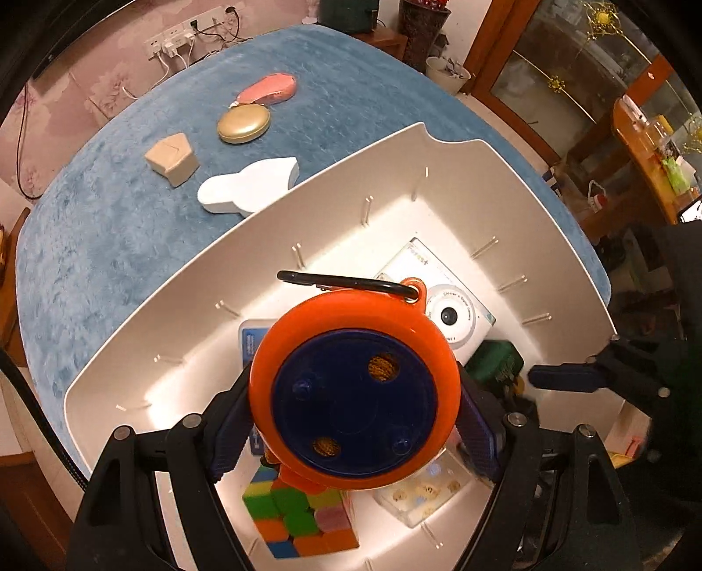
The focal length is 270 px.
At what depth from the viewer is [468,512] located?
14.1 cm

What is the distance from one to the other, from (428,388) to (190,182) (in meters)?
0.25

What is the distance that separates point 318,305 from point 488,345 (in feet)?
0.45

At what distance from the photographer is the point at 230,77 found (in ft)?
0.79

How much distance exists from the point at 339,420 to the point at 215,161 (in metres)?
0.24

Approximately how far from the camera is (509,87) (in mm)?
1061

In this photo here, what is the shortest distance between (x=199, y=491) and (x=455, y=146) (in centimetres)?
21.0

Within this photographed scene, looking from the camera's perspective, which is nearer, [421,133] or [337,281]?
[337,281]

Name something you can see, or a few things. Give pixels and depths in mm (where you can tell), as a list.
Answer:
- beige block [173, 158]: 181 mm
- white bin [220, 286]: 134 mm
- blue box [252, 338]
- gold round case [244, 123]: 204 mm
- white block [250, 185]: 186 mm
- round orange reel [356, 395]: 83 mm

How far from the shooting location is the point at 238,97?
8.41 inches

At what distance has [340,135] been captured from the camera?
225 mm

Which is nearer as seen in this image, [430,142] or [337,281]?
[337,281]

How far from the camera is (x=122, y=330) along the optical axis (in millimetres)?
92

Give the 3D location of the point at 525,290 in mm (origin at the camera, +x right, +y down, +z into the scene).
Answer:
(135, -3, 179)

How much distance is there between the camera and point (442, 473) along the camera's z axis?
0.469 ft

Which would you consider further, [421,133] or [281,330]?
[421,133]

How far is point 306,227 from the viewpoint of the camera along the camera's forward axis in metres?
0.15

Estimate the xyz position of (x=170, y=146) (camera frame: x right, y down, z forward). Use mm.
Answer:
(-174, -140, 185)
